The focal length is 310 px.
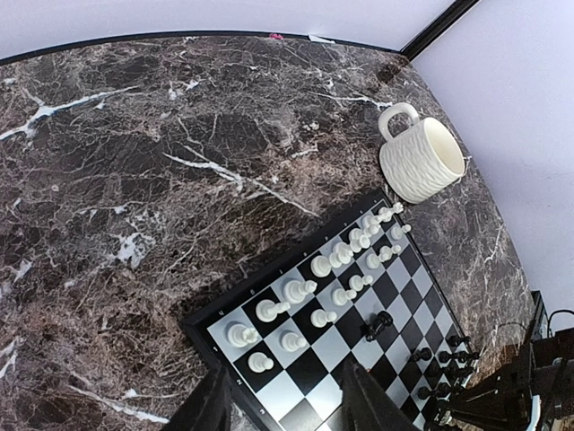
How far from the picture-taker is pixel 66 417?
6.00 inches

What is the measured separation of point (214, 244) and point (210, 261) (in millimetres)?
16

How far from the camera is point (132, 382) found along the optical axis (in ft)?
0.616

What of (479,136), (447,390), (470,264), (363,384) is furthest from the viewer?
(479,136)

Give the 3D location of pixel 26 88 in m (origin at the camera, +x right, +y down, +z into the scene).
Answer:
(-0.253, -0.128, 0.217)

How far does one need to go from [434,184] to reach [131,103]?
1.208ft

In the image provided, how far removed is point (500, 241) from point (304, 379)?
1.825ft

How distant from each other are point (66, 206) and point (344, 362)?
27.6cm

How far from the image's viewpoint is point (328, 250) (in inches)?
11.50

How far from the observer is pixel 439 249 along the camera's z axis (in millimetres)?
412

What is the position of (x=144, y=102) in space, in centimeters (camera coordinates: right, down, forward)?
(-13.5, -11.4, 27.6)

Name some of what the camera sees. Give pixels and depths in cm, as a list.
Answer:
- dark marble table (134, 180): 24.5 cm
- cream ribbed mug (420, 161): 35.4 cm

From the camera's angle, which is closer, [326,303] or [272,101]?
[326,303]

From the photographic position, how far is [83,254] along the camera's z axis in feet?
0.672

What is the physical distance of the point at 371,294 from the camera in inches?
11.73

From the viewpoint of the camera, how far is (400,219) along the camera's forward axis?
1.193 ft

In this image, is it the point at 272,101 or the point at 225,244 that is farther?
the point at 272,101

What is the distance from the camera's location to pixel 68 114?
0.765 ft
